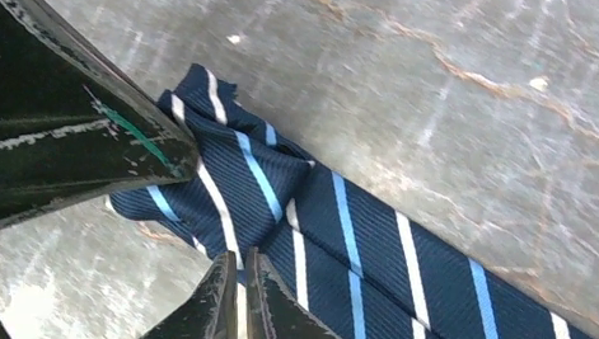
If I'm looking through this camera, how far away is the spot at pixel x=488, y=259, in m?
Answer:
0.169
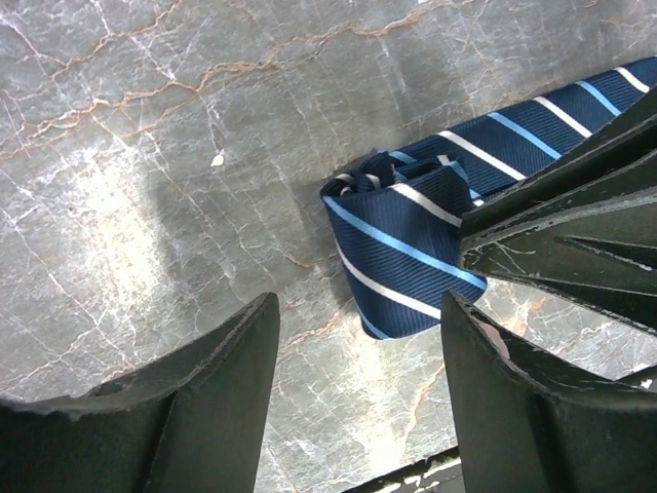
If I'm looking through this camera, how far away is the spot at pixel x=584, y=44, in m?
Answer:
0.203
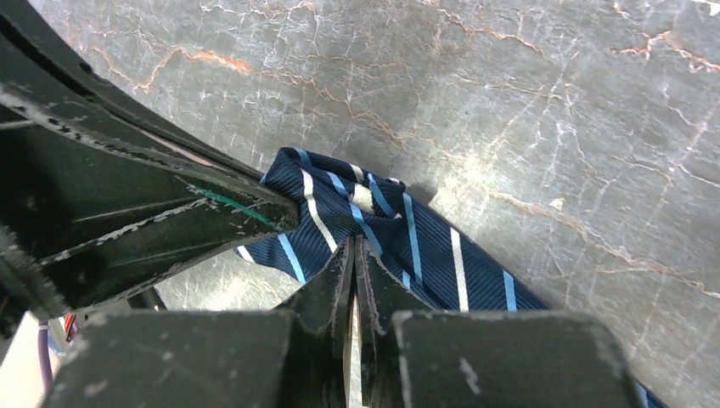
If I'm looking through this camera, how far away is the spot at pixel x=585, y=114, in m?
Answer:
0.131
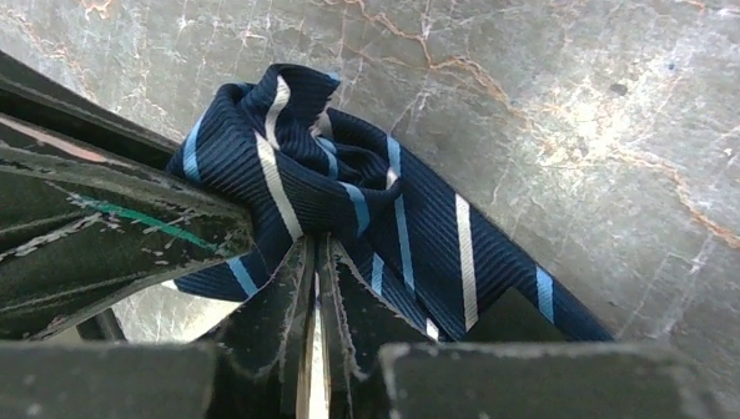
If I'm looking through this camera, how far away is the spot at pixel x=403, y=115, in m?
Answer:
0.150
